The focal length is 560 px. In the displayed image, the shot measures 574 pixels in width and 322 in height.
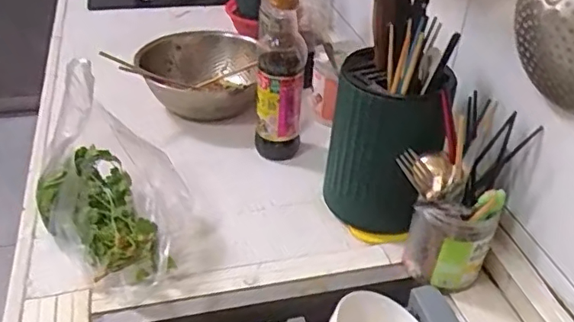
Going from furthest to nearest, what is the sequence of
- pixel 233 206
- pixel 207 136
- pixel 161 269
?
1. pixel 207 136
2. pixel 233 206
3. pixel 161 269

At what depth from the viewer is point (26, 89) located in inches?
87.68

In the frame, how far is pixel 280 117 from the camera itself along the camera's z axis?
2.806 ft

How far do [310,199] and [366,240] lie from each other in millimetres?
101

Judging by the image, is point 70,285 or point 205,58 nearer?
point 70,285

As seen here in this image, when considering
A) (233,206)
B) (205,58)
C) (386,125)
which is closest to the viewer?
(386,125)

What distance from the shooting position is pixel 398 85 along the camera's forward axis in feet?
2.126

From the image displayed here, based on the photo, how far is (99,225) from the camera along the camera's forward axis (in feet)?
2.322

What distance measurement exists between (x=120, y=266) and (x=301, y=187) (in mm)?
284

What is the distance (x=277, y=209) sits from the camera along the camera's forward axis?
0.782 m

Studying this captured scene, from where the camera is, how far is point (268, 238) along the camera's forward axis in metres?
0.740

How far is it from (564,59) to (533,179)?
17.7 centimetres

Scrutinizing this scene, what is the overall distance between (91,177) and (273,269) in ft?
0.912

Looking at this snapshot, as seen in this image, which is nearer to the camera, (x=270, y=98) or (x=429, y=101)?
(x=429, y=101)

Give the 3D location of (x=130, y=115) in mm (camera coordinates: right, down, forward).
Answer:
(-271, -79, 963)

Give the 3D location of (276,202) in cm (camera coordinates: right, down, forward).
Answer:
(-1.5, 5.9, 79.4)

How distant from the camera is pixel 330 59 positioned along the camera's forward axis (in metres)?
0.933

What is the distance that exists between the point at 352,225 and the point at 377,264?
0.237ft

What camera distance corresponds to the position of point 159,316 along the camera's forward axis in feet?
2.113

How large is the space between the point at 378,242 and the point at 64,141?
0.425 meters

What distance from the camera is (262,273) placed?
0.703 m

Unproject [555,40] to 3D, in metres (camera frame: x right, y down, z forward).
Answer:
(0.244, -0.109, 0.507)

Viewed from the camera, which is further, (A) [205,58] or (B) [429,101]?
(A) [205,58]
